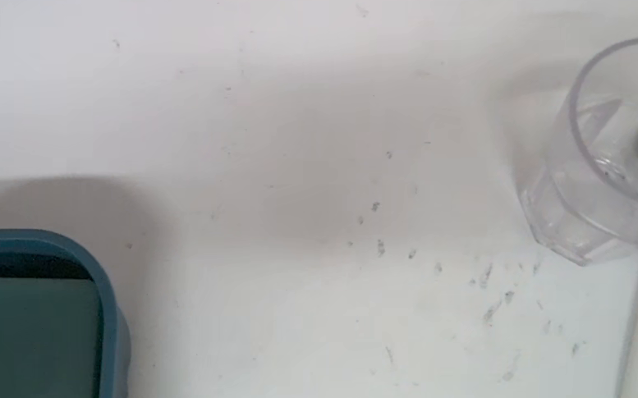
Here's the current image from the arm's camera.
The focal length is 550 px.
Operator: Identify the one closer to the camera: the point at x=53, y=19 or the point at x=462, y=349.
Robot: The point at x=462, y=349
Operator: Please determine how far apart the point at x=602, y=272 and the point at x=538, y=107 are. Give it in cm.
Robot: 10.2 cm
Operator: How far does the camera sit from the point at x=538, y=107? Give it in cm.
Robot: 37.0 cm
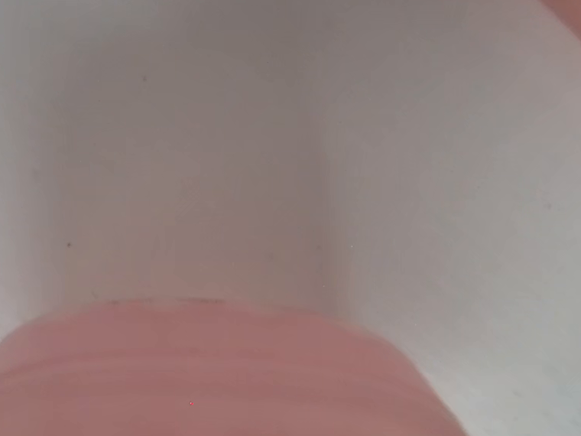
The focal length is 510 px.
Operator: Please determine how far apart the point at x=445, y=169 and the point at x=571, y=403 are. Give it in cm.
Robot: 5.9 cm
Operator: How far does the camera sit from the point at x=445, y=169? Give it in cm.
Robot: 10.4 cm
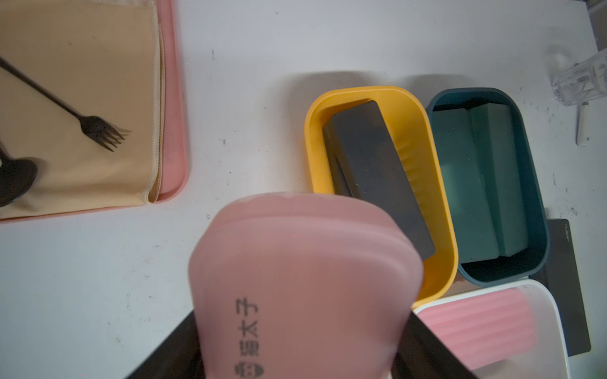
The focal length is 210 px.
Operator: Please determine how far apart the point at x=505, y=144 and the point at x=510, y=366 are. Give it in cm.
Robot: 30.5 cm
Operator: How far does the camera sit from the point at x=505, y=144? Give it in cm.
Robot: 29.5 cm
